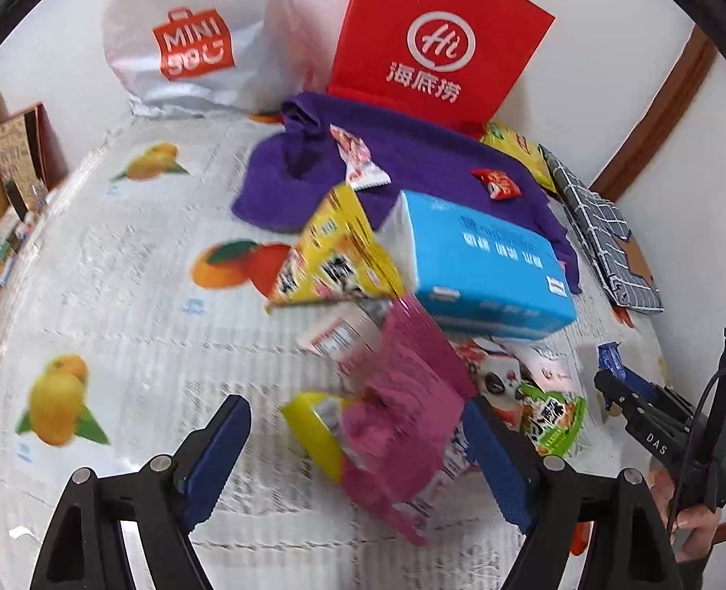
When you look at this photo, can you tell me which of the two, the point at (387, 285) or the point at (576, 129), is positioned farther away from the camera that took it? The point at (576, 129).
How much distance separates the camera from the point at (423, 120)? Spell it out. Fourteen inches.
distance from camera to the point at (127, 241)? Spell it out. Eight inches.
